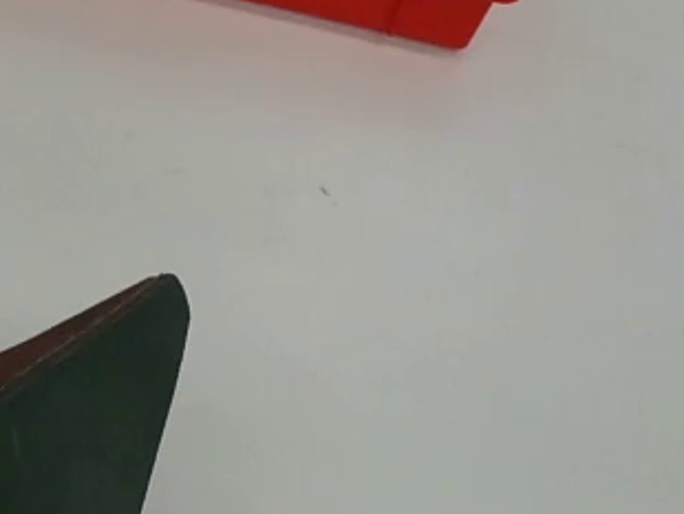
<question>Okay, pixel [98, 234] versus pixel [69, 508]: which one's closer to the camera?</question>
<answer>pixel [69, 508]</answer>
<question>I'd like the distance from the camera to pixel [173, 173]. [m]</question>
<answer>0.499 meters</answer>
<question>How far do you reckon pixel [69, 508] is from pixel [98, 234] in m?</question>
<answer>0.372 meters</answer>
